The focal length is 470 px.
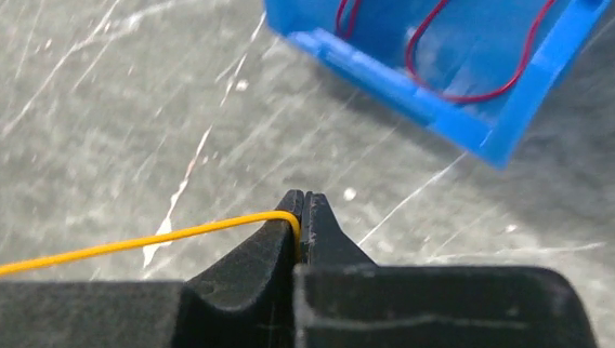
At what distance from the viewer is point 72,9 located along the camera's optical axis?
1.342ft

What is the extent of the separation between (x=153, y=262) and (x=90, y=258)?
0.061 metres

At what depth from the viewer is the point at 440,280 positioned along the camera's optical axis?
1.32 inches

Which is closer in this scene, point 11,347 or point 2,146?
point 11,347

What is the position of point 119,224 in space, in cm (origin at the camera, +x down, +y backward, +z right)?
(3.8, -37.1, -14.5)

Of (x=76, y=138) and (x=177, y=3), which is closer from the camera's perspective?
(x=177, y=3)

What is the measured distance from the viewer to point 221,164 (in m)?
0.340

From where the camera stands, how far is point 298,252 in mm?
98

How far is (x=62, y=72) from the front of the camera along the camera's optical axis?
407mm

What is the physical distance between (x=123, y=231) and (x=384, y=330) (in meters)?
0.370

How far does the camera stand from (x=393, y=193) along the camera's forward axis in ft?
0.955

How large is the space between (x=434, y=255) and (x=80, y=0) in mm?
361

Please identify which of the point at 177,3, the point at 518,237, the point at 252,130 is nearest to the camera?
the point at 518,237

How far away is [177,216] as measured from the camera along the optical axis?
0.351 meters

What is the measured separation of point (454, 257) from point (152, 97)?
0.252 m

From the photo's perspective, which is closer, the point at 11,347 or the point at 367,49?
the point at 11,347

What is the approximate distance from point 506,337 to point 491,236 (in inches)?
10.08

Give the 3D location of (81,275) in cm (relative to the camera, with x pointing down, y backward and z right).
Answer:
(7.9, -38.2, -17.8)

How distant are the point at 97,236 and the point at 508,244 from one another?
301mm

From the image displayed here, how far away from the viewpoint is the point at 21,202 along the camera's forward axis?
414 mm

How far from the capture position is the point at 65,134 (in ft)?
1.313

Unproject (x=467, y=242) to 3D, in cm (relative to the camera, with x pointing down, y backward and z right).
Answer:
(4.0, -27.3, 9.3)

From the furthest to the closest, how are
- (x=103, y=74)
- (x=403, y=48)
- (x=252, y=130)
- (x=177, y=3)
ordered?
(x=103, y=74), (x=177, y=3), (x=252, y=130), (x=403, y=48)
